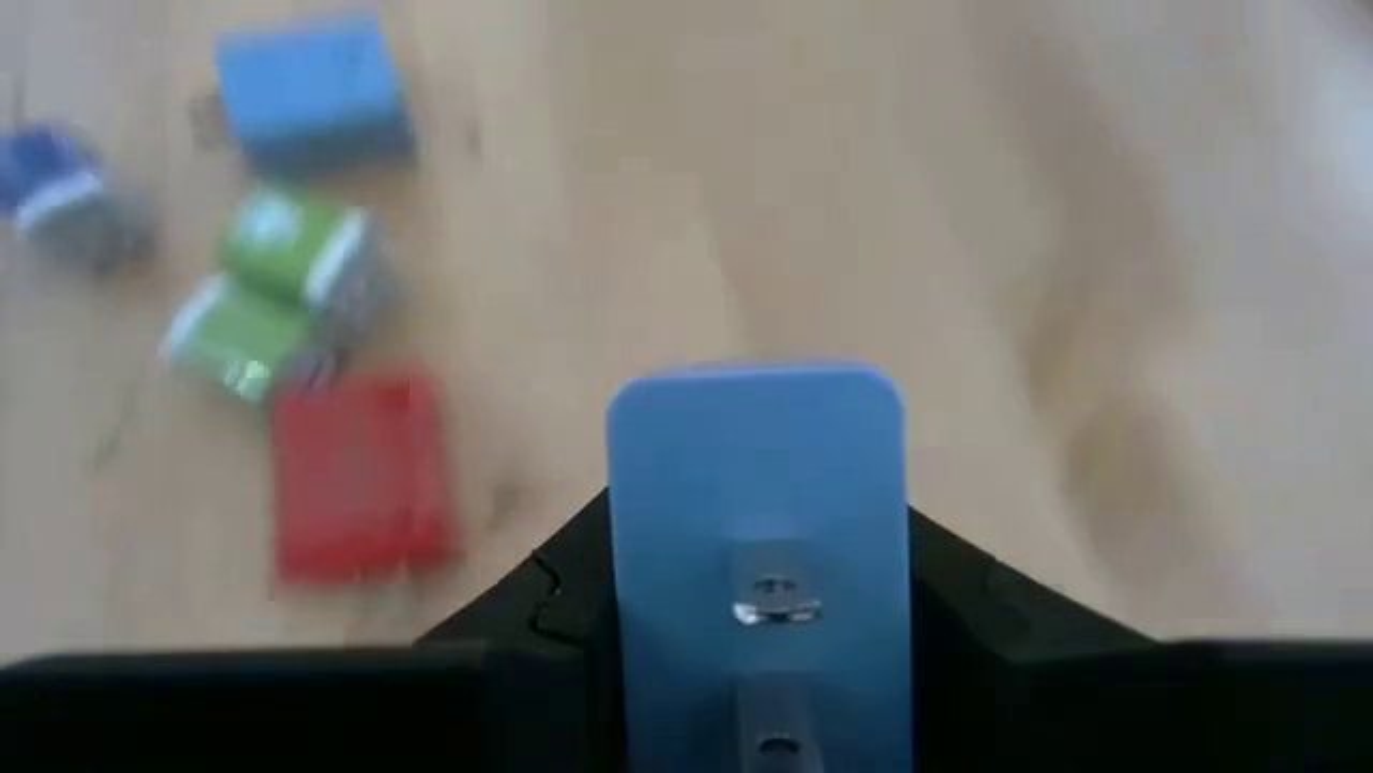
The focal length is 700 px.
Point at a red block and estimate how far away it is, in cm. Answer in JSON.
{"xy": [365, 512], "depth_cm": 18.8}
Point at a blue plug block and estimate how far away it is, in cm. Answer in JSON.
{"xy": [312, 95], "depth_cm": 23.8}
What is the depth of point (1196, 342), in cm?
26.4
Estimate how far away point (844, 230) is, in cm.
26.8
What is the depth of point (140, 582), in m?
0.202
